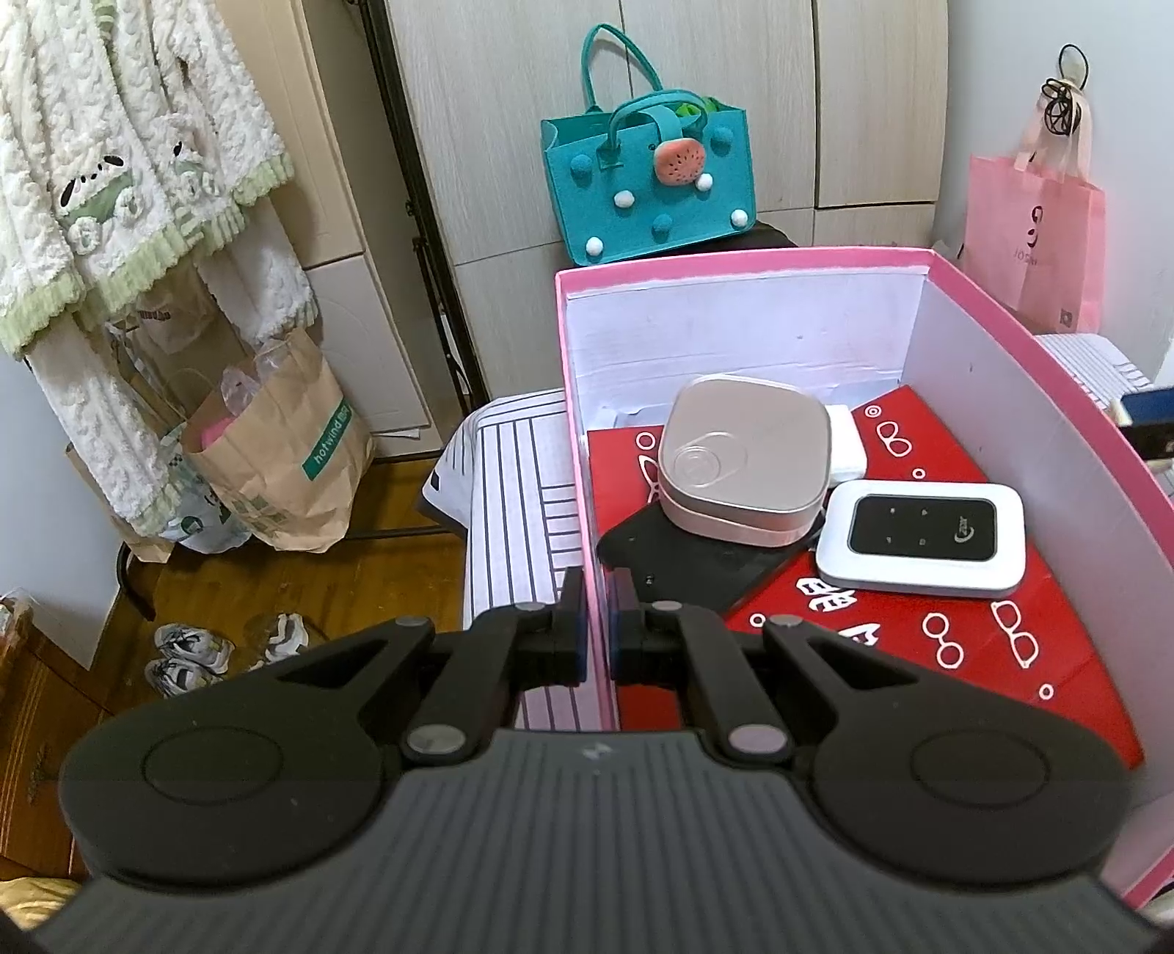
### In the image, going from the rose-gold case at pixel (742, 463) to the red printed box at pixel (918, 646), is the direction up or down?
Down.

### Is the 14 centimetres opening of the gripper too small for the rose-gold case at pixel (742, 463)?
No.

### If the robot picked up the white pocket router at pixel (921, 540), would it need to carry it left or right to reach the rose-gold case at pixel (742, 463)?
Left.

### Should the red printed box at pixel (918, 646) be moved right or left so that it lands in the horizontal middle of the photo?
Left.

